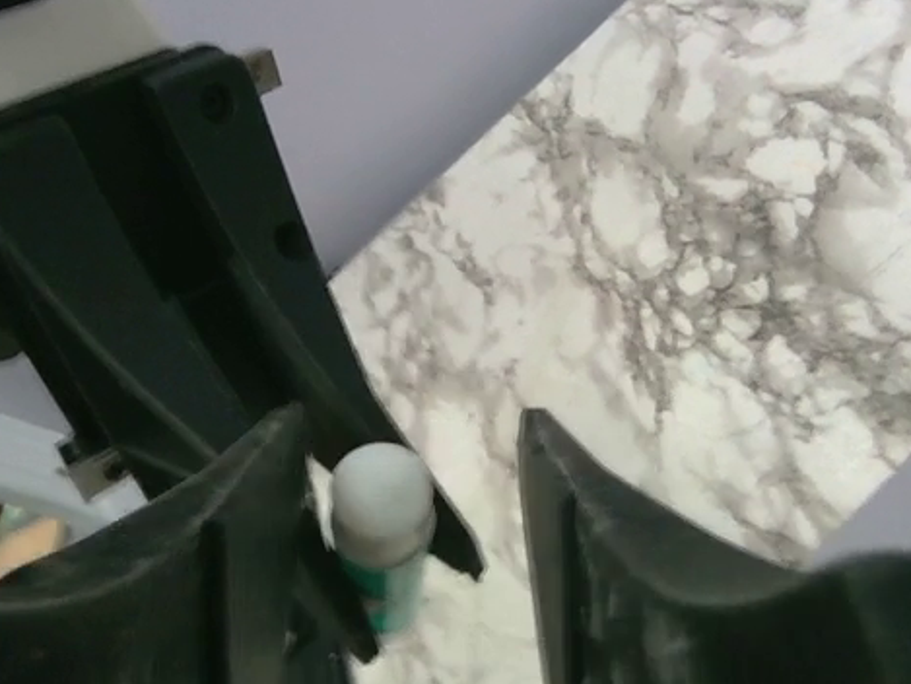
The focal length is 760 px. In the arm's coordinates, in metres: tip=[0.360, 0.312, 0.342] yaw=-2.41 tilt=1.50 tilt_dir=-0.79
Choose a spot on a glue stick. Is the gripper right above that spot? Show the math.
Glue stick: pixel (383, 517)
Where the gripper would land: (858, 673)
Error right in the picture ≈ 0.001 m
Error up in the picture ≈ -0.023 m (as if seen from straight overhead; perspective puts the point's pixel above the landing spot)
Picture right, in the arm's axes = (cos(yaw), sin(yaw)) = (cos(-2.41), sin(-2.41)) = (-0.744, -0.668)
Picture up, in the arm's axes = (-sin(yaw), cos(yaw)) = (0.668, -0.744)
Move = error right × picture right + error up × picture up = 0.001 × (-0.744, -0.668) + (-0.023) × (0.668, -0.744) = (-0.016, 0.016) m
Goal = tip + move = (0.360, 0.312) + (-0.016, 0.016) = (0.344, 0.328) m
Distance to move = √((-0.016)² + 0.016²) = 0.023 m
Lined up (within 0.02 m)? 0.023 ≥ 0.02, so no
